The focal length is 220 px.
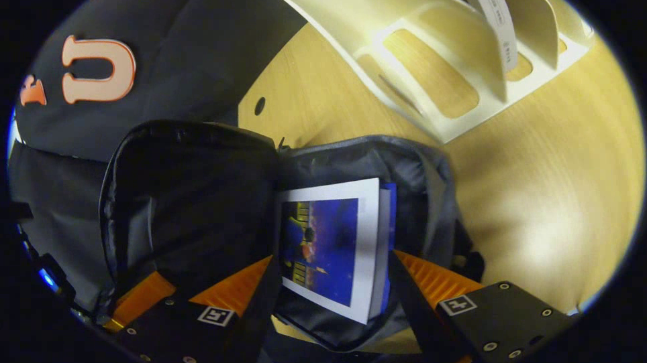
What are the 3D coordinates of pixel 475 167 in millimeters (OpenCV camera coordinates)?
(143, -12, 165)

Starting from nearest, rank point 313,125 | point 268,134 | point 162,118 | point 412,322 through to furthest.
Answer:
point 412,322 → point 313,125 → point 268,134 → point 162,118

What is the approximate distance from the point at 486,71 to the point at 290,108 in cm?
34.7

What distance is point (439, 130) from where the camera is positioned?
0.631 ft

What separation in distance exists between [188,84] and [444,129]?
2.044 feet

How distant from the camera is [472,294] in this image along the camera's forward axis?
0.064 meters

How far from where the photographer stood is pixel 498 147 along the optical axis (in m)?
0.147

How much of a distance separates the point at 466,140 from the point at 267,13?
1.669 ft

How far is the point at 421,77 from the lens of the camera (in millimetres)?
206

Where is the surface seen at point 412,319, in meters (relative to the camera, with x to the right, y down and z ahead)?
(0.043, 0.077, 0.077)

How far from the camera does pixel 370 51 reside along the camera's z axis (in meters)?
0.247

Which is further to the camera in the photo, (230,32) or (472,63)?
(230,32)

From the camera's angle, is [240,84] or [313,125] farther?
[240,84]

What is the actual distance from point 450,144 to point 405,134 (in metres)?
0.057

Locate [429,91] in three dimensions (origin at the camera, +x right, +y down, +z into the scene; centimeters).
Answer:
(12.1, -11.4, 20.0)

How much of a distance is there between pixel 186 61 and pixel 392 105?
0.557 m

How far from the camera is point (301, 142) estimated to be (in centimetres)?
36.3

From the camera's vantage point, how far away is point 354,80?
0.285 metres

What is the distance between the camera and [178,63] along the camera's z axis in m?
0.373

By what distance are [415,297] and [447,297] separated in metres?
0.017

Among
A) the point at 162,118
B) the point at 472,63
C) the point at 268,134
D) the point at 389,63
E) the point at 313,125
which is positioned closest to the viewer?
the point at 472,63

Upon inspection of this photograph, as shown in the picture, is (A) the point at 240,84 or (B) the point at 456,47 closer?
(B) the point at 456,47

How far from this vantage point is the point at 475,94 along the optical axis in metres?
0.162
